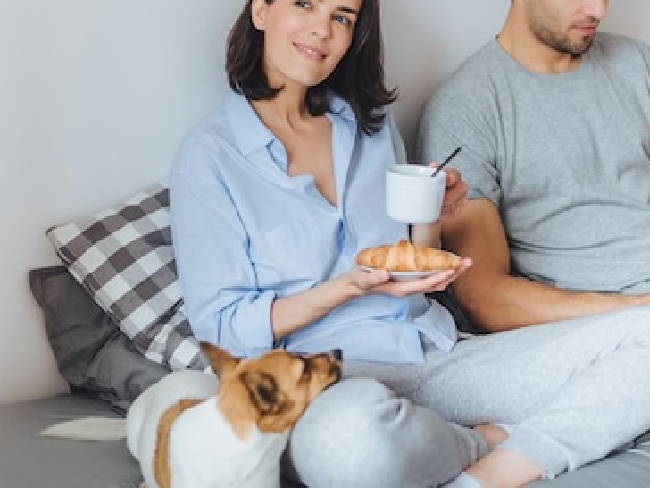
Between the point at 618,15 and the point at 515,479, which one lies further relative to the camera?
the point at 618,15

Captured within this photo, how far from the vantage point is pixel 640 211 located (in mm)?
2150

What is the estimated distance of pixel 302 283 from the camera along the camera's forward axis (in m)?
1.70

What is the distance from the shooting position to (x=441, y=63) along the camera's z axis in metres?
2.30

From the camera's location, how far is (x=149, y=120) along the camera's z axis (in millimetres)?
1884

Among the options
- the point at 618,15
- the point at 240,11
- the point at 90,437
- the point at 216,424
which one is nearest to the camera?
the point at 216,424

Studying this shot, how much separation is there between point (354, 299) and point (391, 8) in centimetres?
72

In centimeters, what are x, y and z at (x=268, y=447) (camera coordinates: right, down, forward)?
(-7, 24, 132)

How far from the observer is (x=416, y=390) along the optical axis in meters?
1.69

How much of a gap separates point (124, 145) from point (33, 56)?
0.22m

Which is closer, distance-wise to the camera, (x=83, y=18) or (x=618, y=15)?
(x=83, y=18)

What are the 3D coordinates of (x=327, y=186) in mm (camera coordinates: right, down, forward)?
(4, -93, 1799)

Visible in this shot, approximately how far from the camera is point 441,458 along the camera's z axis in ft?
4.78

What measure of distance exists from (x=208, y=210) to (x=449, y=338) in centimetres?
45

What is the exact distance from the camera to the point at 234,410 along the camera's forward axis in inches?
50.9

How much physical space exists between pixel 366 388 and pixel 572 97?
97cm

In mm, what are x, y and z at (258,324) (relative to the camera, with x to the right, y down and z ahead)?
(-97, 116, 1609)

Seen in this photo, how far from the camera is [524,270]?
214 cm

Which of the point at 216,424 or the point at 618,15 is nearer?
the point at 216,424

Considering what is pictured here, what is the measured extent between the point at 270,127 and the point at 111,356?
450mm

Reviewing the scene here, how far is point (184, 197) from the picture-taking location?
1677mm

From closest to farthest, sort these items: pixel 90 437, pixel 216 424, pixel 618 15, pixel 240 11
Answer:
1. pixel 216 424
2. pixel 90 437
3. pixel 240 11
4. pixel 618 15

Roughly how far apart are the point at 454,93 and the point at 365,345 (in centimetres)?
63
